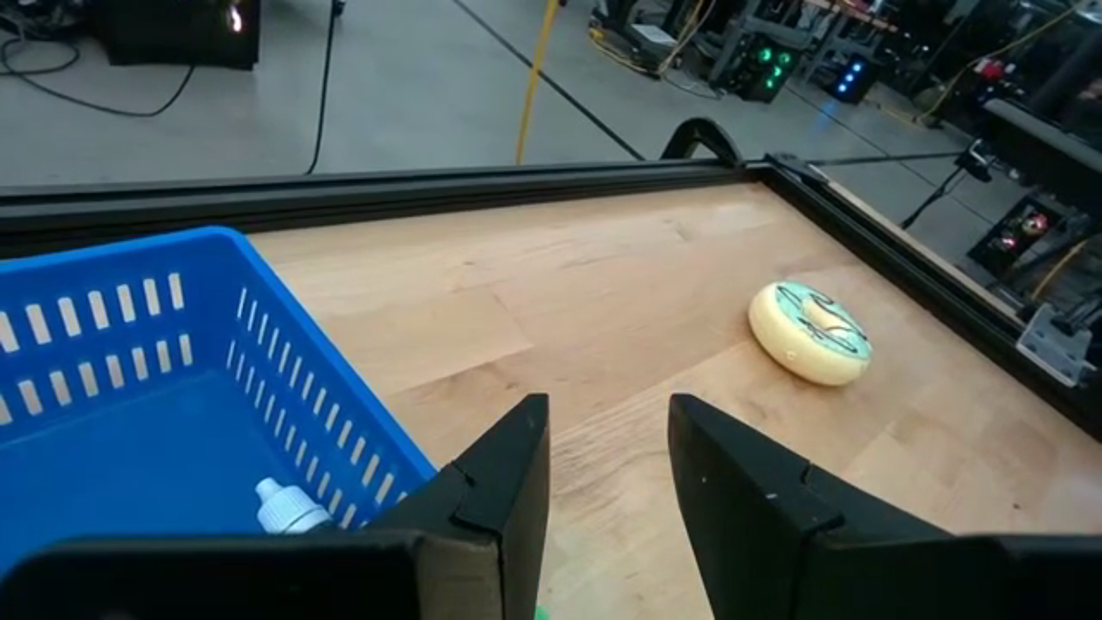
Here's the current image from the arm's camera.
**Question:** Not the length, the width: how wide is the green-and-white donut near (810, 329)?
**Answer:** 80 millimetres.

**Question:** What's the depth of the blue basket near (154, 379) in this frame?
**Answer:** 193 millimetres.

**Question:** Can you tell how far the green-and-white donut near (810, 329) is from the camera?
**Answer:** 347 millimetres.

